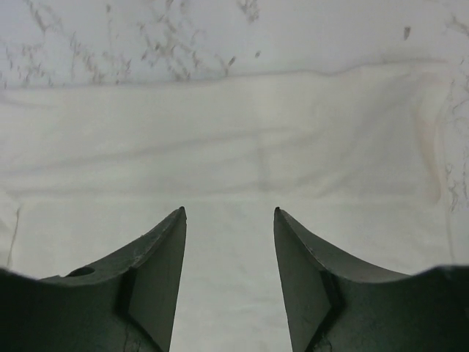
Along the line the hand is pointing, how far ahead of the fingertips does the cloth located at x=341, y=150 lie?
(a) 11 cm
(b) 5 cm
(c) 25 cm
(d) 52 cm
(a) 11 cm
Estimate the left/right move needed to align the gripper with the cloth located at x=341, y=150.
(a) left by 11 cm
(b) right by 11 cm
(b) right by 11 cm
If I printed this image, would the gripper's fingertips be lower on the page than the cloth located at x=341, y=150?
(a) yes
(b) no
(a) yes
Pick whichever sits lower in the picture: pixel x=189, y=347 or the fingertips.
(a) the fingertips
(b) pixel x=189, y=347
(b) pixel x=189, y=347
